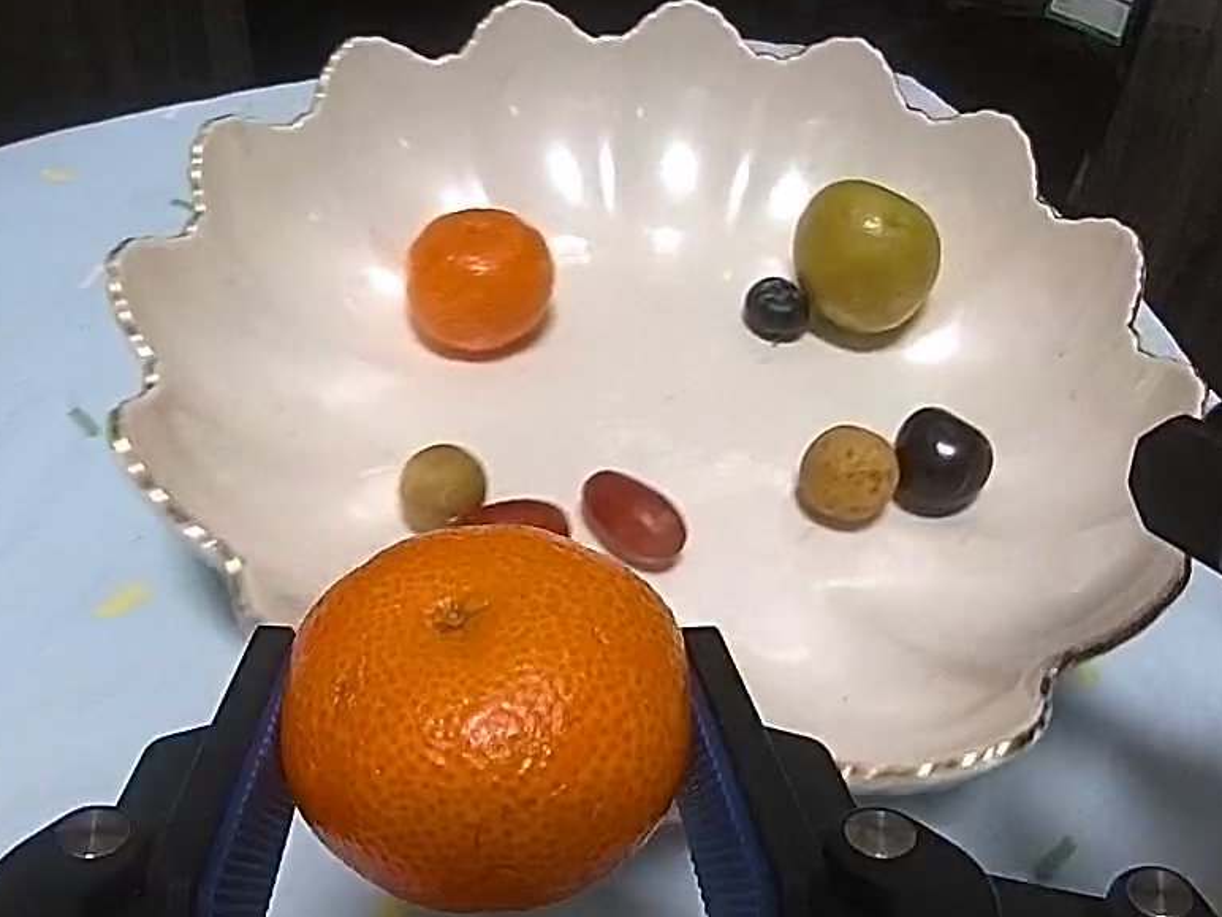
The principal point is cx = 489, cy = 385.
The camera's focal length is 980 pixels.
[request] xyz of the small orange mandarin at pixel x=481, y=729 relative to the camera, in mm, axes x right, y down, z forward.
[reply] 0, 30, 89
